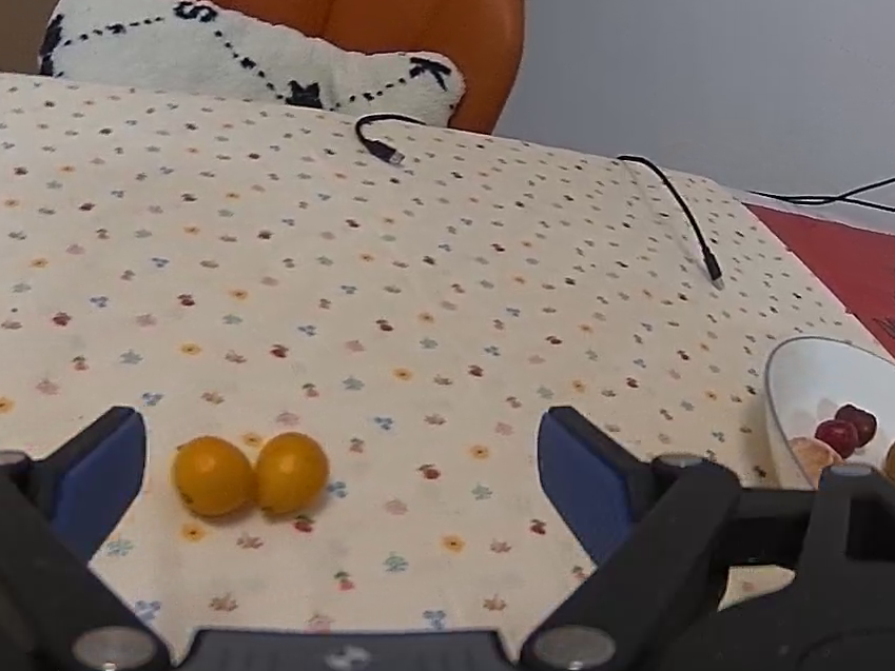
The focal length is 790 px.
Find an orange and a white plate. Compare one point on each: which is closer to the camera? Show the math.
Orange: at (210, 469), depth ≈ 23.0 cm
White plate: at (814, 378), depth ≈ 37.3 cm
Comparison: 23.0 < 37.3
Answer: orange
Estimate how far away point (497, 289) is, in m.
0.412
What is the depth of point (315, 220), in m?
0.419
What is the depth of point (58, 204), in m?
0.361
